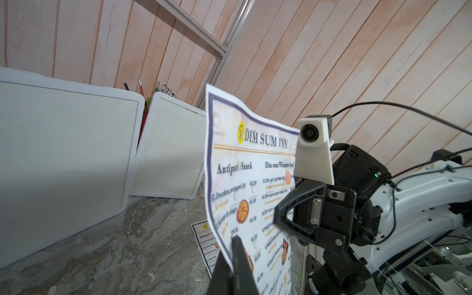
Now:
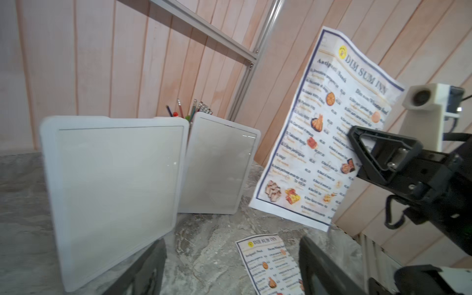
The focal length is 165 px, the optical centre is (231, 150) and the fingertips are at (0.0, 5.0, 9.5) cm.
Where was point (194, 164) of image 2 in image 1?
[151, 148]
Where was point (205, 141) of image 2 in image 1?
[163, 125]
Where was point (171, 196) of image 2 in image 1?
[121, 178]
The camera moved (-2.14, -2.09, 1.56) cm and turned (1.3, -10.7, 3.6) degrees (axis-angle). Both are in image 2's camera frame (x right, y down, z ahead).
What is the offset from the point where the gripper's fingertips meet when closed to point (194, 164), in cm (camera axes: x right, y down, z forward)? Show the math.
Same point in image 1: (151, 148)
Lens distortion: small
Without the rotation = (151, 148) rotated by (-1.3, 10.7, -3.6) degrees = (186, 156)
Parallax in x = 186 - 194 = -8 px, too small to triangulate
Depth: about 33.2 cm
Right of the camera: about -7.6 cm
Down from the camera: about 2.6 cm
From the fingertips = (right, down, depth) - fingertips = (-7.6, 2.6, 33.2) - (0.0, 5.0, 9.5) = (-7.6, -2.4, 23.7) cm
Between the fingers? no
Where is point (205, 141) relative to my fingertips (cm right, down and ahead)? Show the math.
Same point in image 1: (163, 125)
Lens distortion: small, but non-square pixels can throw off triangulation
Depth: about 33.1 cm
Right of the camera: about -5.4 cm
Down from the camera: about -1.7 cm
From the fingertips = (right, down, depth) - fingertips = (-5.4, -1.7, 33.1) - (0.0, 5.0, 9.5) = (-5.4, -6.7, 23.6) cm
Between the fingers? no
